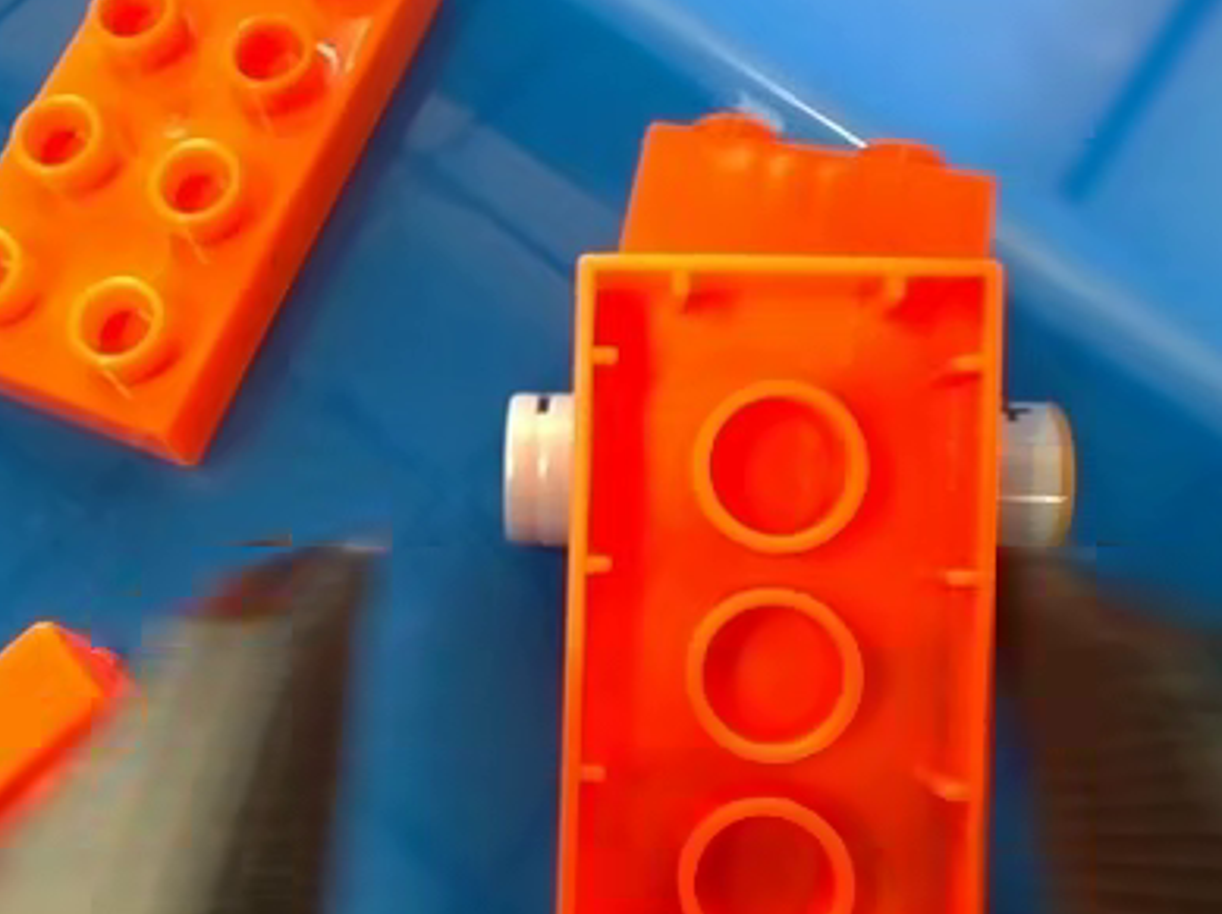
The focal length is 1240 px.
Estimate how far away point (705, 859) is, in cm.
9.3
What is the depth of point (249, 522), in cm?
12.7
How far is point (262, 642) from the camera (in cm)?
7.8
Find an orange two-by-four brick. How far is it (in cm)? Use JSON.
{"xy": [127, 252], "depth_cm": 12.5}
